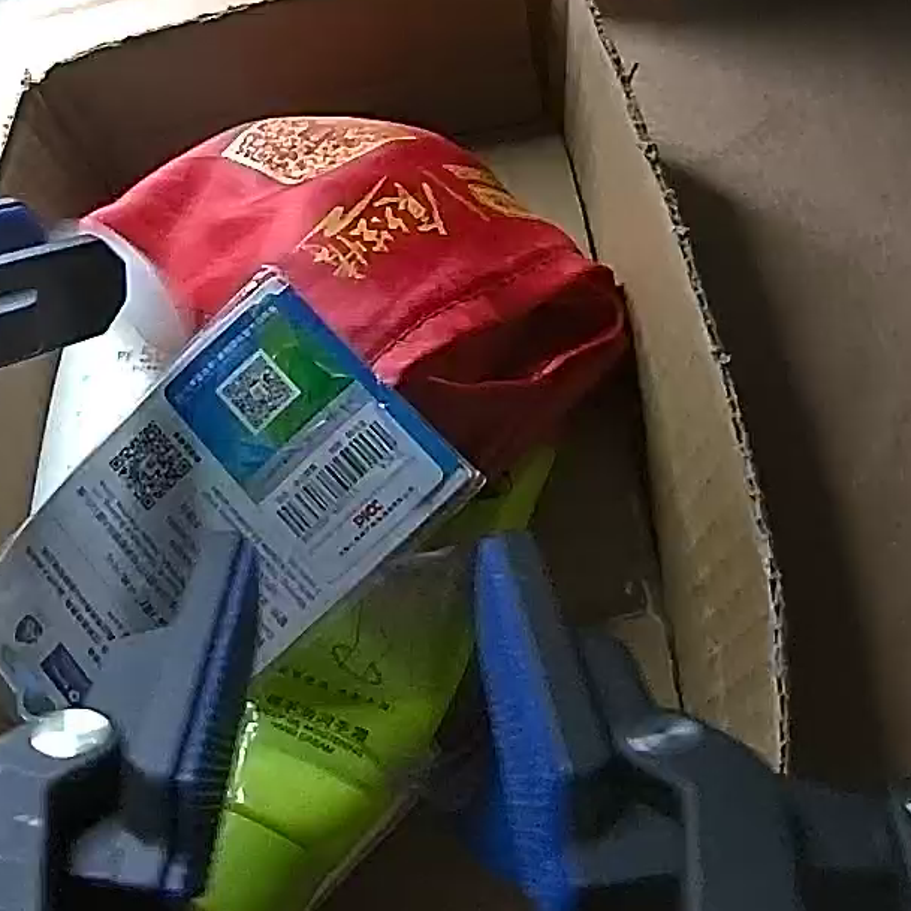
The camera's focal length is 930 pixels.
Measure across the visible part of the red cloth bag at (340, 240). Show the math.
Physical span ~ 12.1 cm
Edges: (178, 157), (602, 376)
Apparent span = sqrt((602 - 178)**2 + (376 - 157)**2) = 477 px
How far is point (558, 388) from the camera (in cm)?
20.3
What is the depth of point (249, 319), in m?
0.178
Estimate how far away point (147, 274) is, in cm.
22.7
